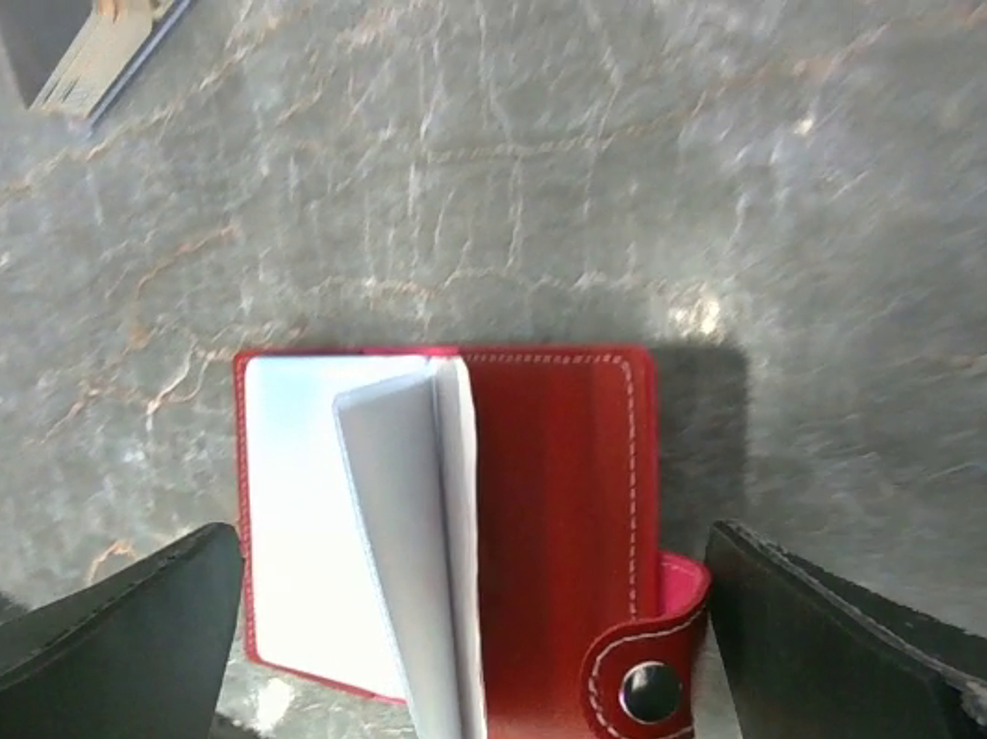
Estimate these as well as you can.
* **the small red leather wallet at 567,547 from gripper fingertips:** 0.027 meters
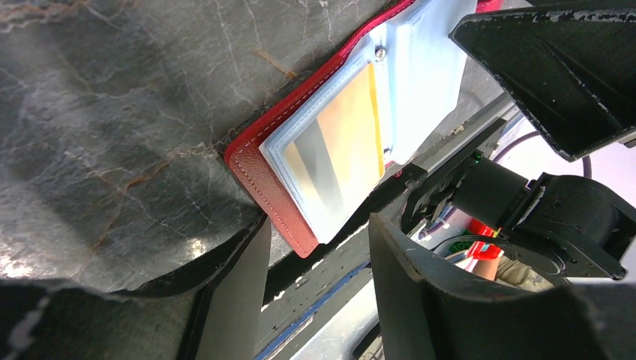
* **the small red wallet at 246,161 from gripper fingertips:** 0.048 meters
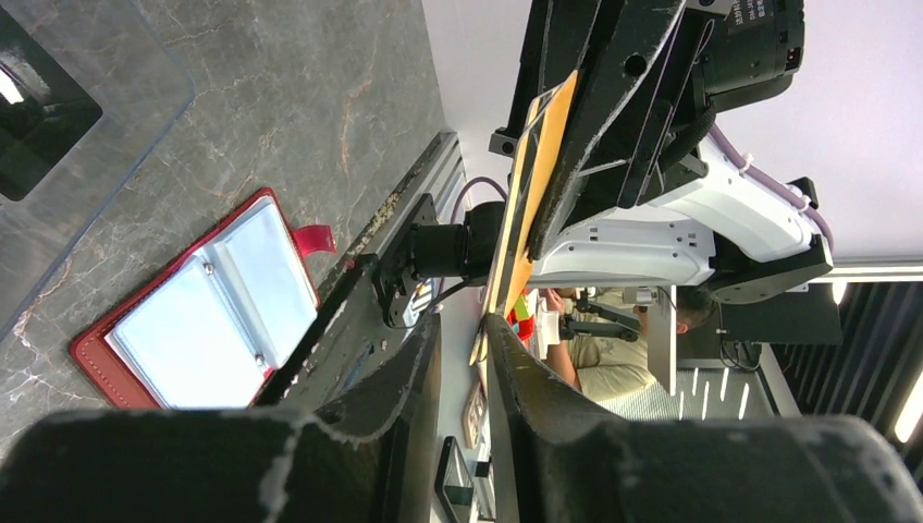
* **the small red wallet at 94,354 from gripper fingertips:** 0.175 meters
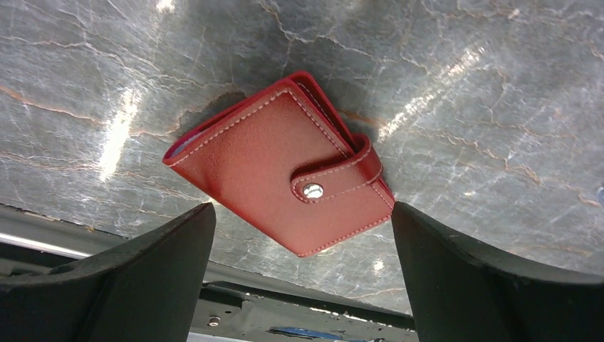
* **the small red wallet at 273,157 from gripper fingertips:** 0.031 meters
